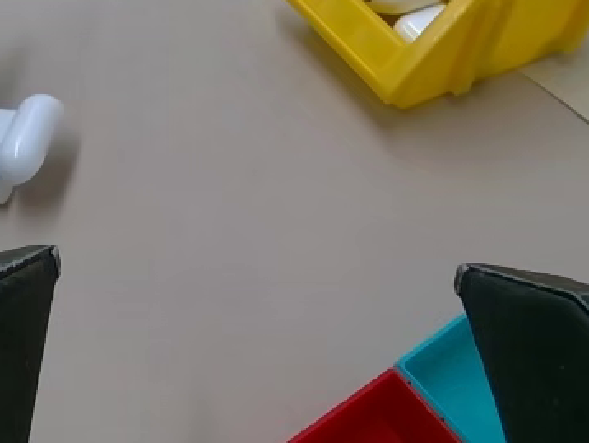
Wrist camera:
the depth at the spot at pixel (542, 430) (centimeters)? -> Approx. 8.3 centimetres
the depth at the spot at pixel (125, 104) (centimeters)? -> Approx. 33.1 centimetres
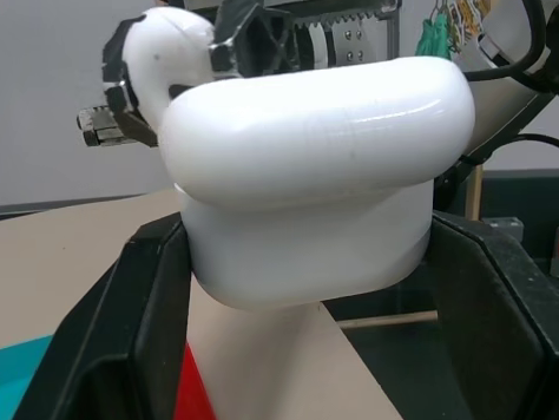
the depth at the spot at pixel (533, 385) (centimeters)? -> Approx. 6.3 centimetres
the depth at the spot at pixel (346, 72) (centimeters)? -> Approx. 7.4 centimetres
